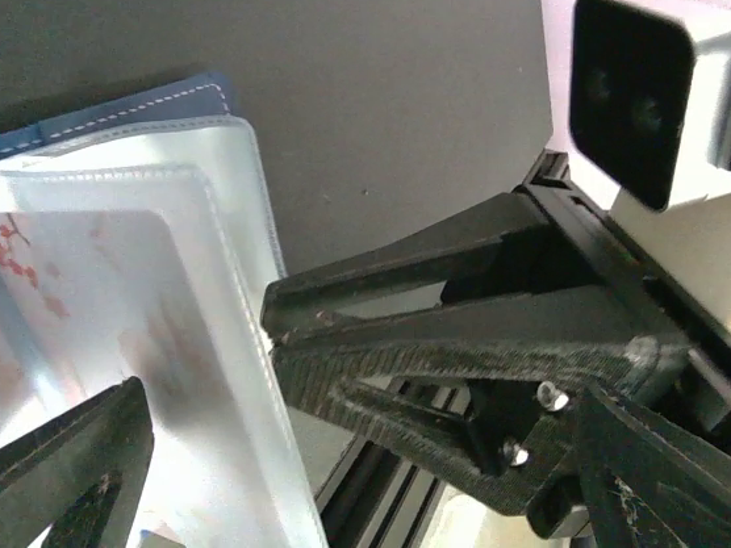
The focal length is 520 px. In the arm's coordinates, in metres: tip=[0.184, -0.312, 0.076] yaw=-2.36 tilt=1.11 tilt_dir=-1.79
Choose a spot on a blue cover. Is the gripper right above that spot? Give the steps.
Blue cover: at (203, 95)
Spot straight below the gripper: (131, 373)
Offset right in the image ≈ 0.017 m
Offset up in the image ≈ 0.077 m
Image right, in the arm's axes = (cos(yaw), sin(yaw)) = (cos(-2.36), sin(-2.36)) = (-0.710, -0.704)
Image up, in the arm's axes = (-sin(yaw), cos(yaw)) = (0.704, -0.710)
Move = offset right × image right + offset up × image up = 0.017 × (-0.710, -0.704) + 0.077 × (0.704, -0.710) = (0.042, -0.067) m
Target = tip + move = (0.184, -0.312) + (0.042, -0.067) = (0.226, -0.379) m
Length of the move = √(0.042² + (-0.067)²) = 0.079 m
Lined up (within 0.02 m)? 0.079 ≥ 0.02, so no
